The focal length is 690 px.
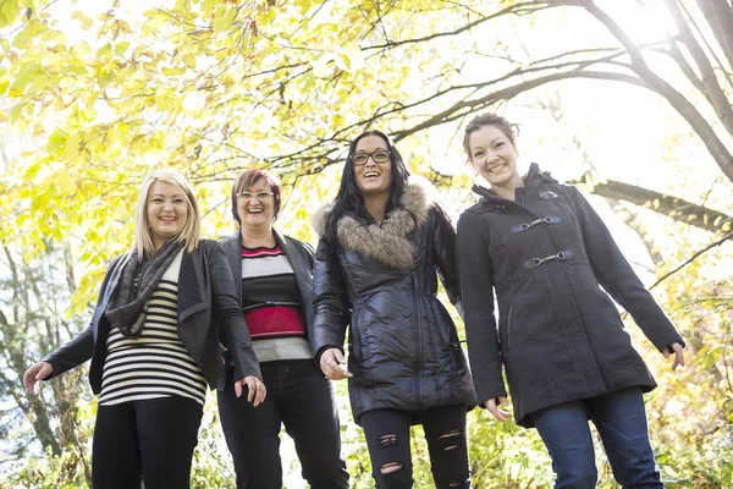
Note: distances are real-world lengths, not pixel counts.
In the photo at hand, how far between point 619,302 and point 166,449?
6.54 ft

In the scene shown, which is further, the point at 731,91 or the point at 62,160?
the point at 731,91

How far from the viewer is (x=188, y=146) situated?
5.42 metres

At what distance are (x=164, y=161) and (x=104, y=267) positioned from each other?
48.3 inches

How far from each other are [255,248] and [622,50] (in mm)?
4273

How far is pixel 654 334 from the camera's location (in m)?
2.78

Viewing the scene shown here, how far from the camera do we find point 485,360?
2.78 meters

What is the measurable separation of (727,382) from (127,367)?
6938 mm

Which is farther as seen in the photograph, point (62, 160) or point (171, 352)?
point (62, 160)

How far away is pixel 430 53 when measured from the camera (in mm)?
7582

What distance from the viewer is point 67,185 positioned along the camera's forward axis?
381cm

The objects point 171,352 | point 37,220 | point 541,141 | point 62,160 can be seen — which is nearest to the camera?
point 171,352

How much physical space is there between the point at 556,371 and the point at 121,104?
2.43m

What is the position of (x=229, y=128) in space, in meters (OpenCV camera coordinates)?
(-1.11, -0.93, 5.57)

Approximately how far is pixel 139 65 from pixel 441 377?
2.27 m

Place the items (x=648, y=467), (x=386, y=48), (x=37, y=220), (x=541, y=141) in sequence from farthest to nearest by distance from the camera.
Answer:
(x=541, y=141)
(x=386, y=48)
(x=37, y=220)
(x=648, y=467)

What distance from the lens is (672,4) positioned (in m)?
5.28

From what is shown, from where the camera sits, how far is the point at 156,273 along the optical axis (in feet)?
10.4

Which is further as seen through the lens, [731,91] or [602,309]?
[731,91]

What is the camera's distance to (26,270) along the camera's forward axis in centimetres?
1573

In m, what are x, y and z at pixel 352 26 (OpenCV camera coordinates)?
(-0.12, -1.91, 6.05)

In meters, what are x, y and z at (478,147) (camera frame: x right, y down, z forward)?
(0.52, -0.45, 3.20)

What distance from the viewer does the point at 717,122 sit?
27.2ft
